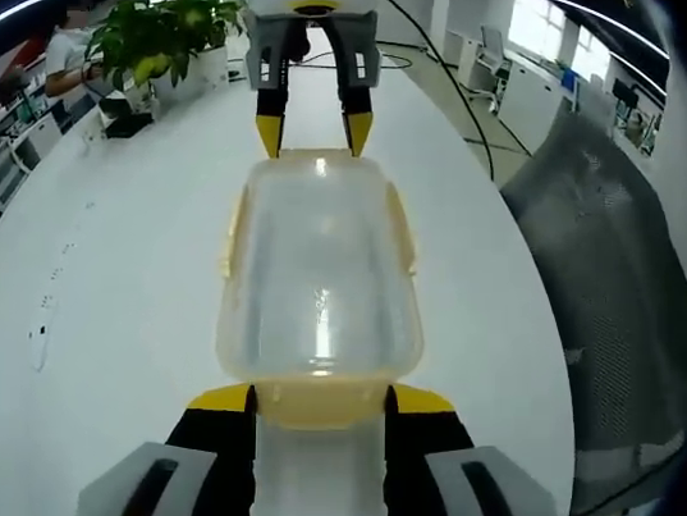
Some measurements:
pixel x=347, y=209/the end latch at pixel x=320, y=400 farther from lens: pixel x=347, y=209
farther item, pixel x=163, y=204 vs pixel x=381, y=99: pixel x=381, y=99
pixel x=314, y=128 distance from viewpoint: 0.379 m
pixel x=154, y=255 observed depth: 0.234 m
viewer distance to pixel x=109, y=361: 0.165 m
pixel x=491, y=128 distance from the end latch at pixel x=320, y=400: 2.789 m
